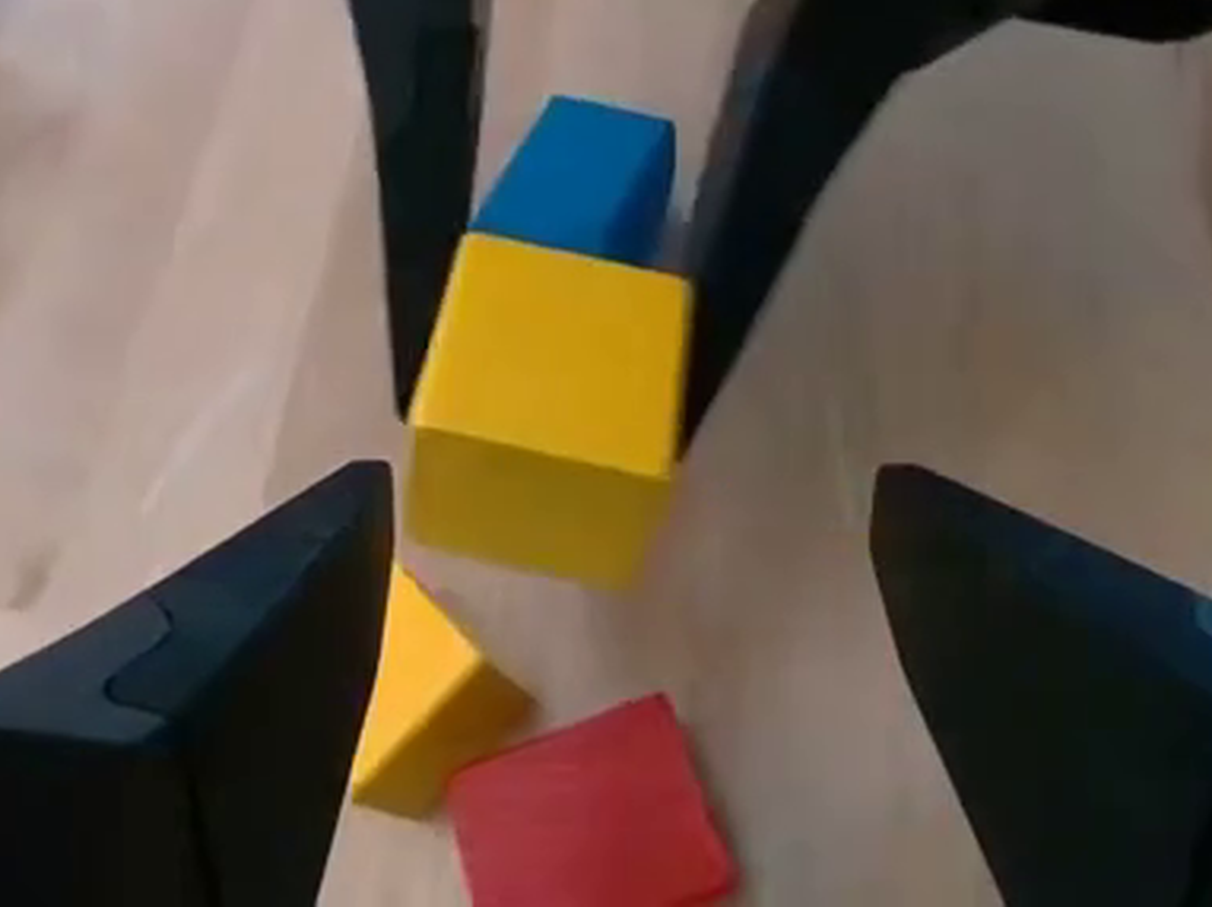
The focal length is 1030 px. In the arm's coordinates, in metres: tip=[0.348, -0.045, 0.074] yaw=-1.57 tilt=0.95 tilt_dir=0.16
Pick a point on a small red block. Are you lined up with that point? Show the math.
Small red block: at (594, 797)
Where the gripper would land if it went straight down: (654, 585)
Gap right in the picture: about -0.015 m
Gap up in the picture: about -0.017 m
Picture right, in the arm's axes = (cos(yaw), sin(yaw)) = (cos(-1.57), sin(-1.57)) = (0.001, -1.000)
Picture up, in the arm's axes = (-sin(yaw), cos(yaw)) = (1.000, 0.001)
Move = gap right * picture right + gap up * picture up = -0.015 * (0.001, -1.000) + (-0.017) * (1.000, 0.001) = (-0.017, 0.015) m
Goal = tip + move = (0.348, -0.045) + (-0.017, 0.015) = (0.331, -0.030) m
Distance to move = sqrt((-0.017)^2 + 0.015^2) = 0.023 m
Lined up (within 0.02 m)? 0.023 >= 0.02, so no
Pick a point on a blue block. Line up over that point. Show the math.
Blue block: at (579, 179)
Where the gripper would land if it went straight down: (654, 585)
Gap right in the picture: about -0.013 m
Gap up in the picture: about 0.098 m
Picture right, in the arm's axes = (cos(yaw), sin(yaw)) = (cos(-1.57), sin(-1.57)) = (0.001, -1.000)
Picture up, in the arm's axes = (-sin(yaw), cos(yaw)) = (1.000, 0.001)
Move = gap right * picture right + gap up * picture up = -0.013 * (0.001, -1.000) + 0.098 * (1.000, 0.001) = (0.098, 0.013) m
Goal = tip + move = (0.348, -0.045) + (0.098, 0.013) = (0.446, -0.032) m
Distance to move = sqrt(0.098^2 + 0.013^2) = 0.099 m
Lined up before moving (within 0.02 m)? 0.099 >= 0.02, so no
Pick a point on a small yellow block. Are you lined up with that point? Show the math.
Small yellow block: at (426, 686)
Where the gripper would land if it went straight down: (654, 585)
Gap right in the picture: about -0.040 m
Gap up in the picture: about -0.001 m
Picture right, in the arm's axes = (cos(yaw), sin(yaw)) = (cos(-1.57), sin(-1.57)) = (0.001, -1.000)
Picture up, in the arm's axes = (-sin(yaw), cos(yaw)) = (1.000, 0.001)
Move = gap right * picture right + gap up * picture up = -0.040 * (0.001, -1.000) + (-0.001) * (1.000, 0.001) = (-0.001, 0.040) m
Goal = tip + move = (0.348, -0.045) + (-0.001, 0.040) = (0.347, -0.005) m
Distance to move = sqrt((-0.001)^2 + 0.040^2) = 0.040 m
Lined up (within 0.02 m)? 0.040 >= 0.02, so no
